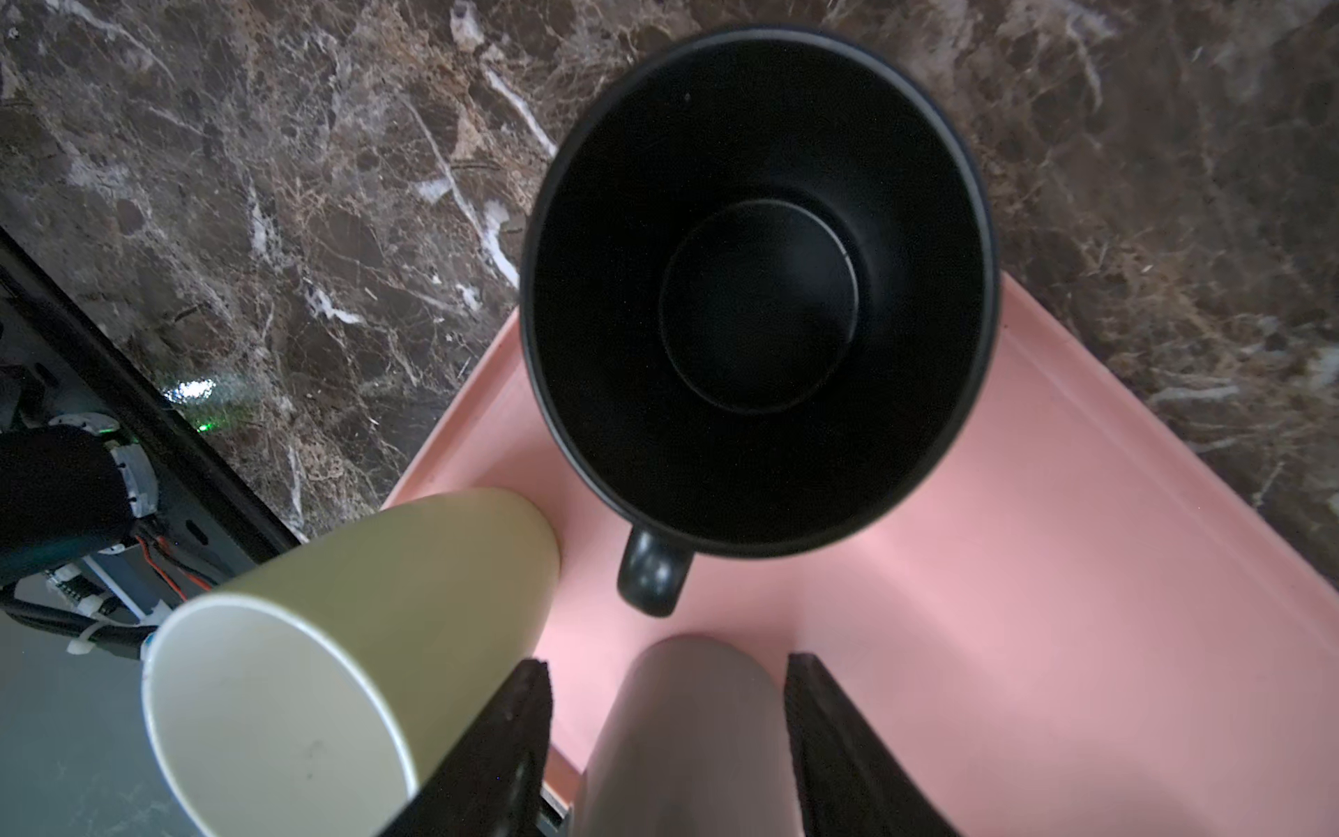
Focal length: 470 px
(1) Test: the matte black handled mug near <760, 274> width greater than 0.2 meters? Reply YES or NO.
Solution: NO
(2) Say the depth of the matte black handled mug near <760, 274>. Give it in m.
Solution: 0.163
